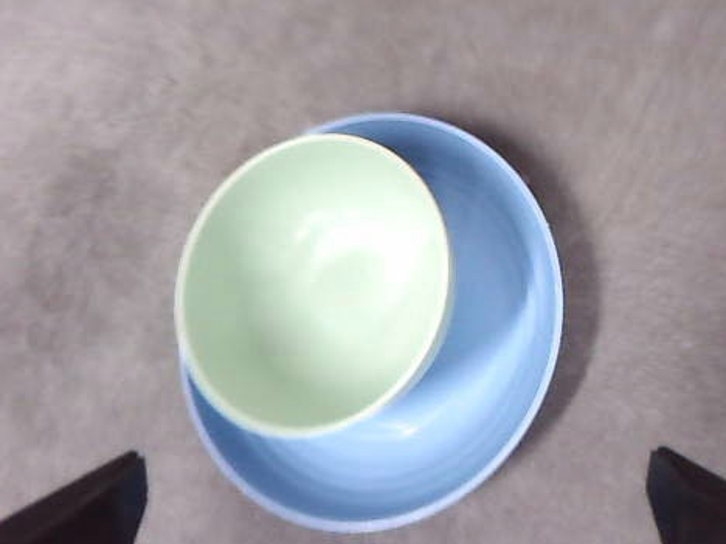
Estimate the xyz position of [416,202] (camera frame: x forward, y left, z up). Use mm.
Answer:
(302, -23, 30)

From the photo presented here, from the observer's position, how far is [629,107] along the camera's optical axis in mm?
322

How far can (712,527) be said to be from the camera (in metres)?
0.096

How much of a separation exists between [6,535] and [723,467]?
0.264 metres

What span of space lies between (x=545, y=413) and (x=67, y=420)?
0.284m

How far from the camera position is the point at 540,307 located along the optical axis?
0.311m

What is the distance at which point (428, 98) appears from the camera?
37.1cm

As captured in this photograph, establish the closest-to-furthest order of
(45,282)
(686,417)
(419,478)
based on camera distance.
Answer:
(686,417) → (419,478) → (45,282)

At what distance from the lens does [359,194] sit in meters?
0.337

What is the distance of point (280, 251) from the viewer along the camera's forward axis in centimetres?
36.0

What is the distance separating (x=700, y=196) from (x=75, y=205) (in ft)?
1.211

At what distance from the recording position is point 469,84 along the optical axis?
36.2 centimetres

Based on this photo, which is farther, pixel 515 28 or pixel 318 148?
pixel 515 28

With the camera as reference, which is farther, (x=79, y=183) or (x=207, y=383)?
(x=79, y=183)

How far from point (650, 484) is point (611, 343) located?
191 mm

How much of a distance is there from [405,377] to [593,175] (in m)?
0.133

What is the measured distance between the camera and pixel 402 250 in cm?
33.5

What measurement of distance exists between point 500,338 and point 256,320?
0.403 feet

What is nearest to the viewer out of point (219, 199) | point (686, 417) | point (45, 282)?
point (686, 417)

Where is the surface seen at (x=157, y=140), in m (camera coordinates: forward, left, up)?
(0.446, 0.127, 0.081)

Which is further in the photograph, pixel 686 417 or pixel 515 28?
pixel 515 28

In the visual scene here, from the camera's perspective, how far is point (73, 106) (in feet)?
1.594

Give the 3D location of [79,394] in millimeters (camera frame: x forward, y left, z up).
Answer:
(424, 168, -73)
